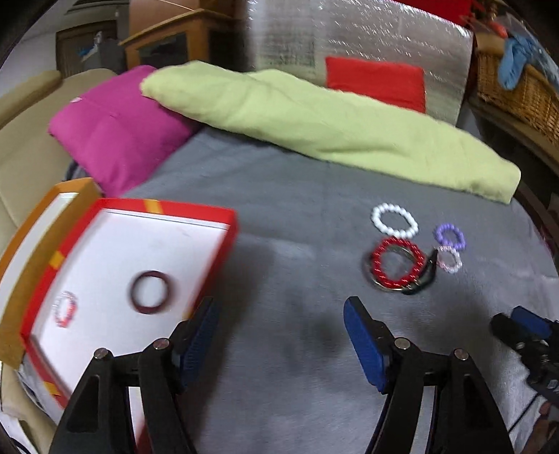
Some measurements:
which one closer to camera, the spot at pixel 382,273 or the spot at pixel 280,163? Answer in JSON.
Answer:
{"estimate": "spot at pixel 382,273"}
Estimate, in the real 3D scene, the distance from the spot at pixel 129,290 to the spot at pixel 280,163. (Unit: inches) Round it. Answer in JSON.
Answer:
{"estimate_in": 12}
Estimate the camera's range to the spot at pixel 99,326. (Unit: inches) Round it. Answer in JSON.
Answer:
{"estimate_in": 6}
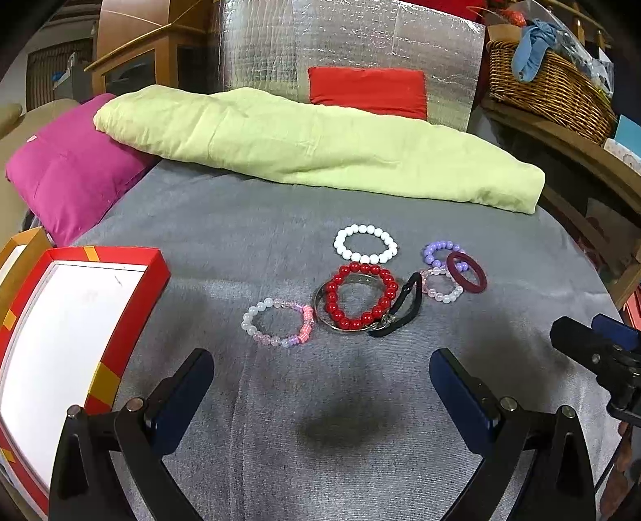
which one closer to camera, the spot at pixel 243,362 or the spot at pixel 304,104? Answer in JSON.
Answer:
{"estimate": "spot at pixel 243,362"}
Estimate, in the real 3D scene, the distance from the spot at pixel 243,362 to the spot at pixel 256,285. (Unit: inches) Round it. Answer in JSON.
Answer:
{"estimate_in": 3}
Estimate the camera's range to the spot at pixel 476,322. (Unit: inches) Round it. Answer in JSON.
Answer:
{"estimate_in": 8}
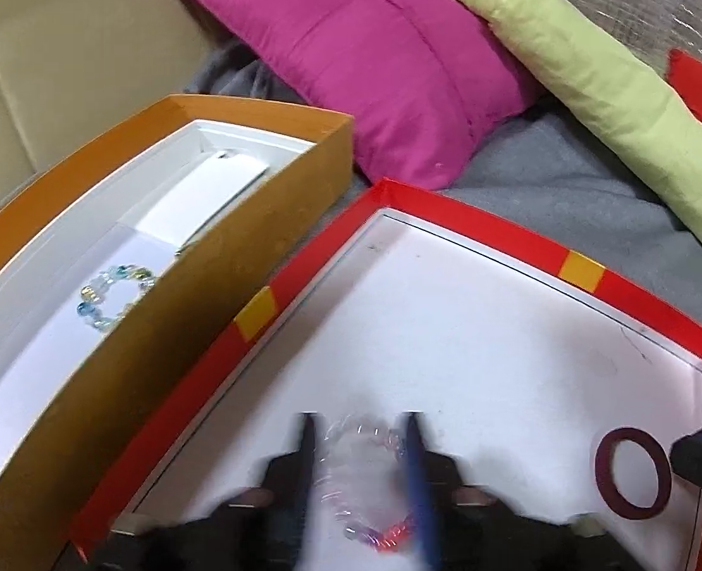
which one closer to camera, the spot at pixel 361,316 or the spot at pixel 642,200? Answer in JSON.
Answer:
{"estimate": "spot at pixel 361,316"}
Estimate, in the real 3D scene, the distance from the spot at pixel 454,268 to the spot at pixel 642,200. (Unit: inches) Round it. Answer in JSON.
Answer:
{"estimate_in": 11}
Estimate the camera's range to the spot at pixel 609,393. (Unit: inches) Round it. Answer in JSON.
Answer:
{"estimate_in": 7}
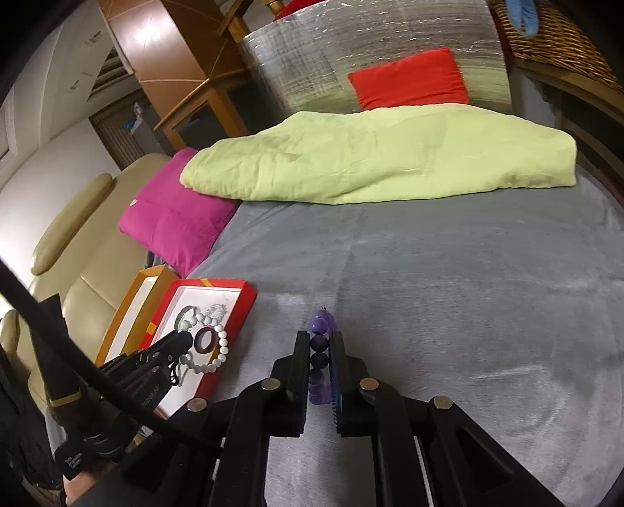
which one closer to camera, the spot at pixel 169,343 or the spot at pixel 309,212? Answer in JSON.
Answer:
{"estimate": "spot at pixel 169,343"}
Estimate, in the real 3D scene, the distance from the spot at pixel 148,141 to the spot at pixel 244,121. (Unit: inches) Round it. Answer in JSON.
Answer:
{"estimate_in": 149}
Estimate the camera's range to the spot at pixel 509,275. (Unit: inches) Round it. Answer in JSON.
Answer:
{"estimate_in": 9}
